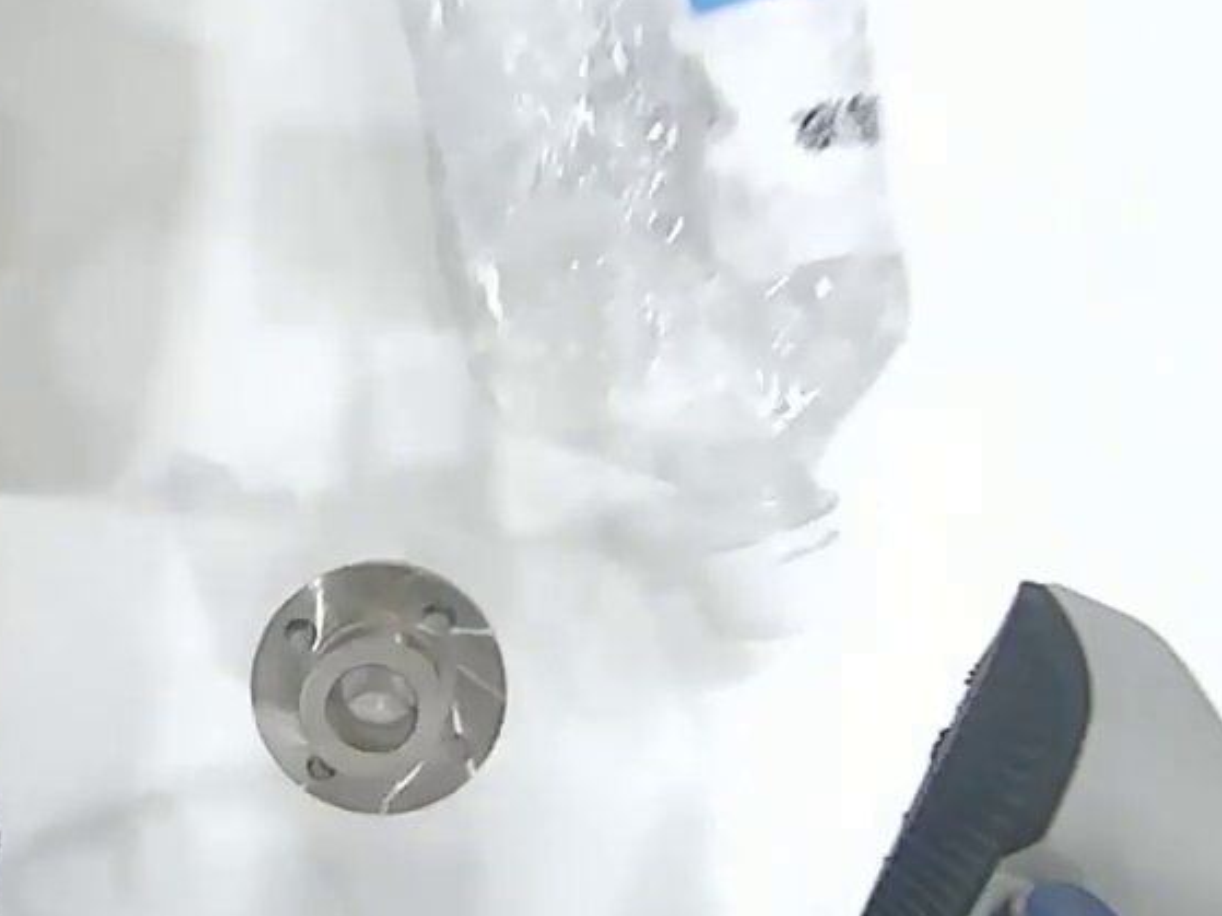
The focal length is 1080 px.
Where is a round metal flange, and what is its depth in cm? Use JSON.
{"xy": [381, 685], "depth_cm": 24.0}
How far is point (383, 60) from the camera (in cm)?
22.4
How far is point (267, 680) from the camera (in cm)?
23.9
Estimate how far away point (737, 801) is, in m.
0.25
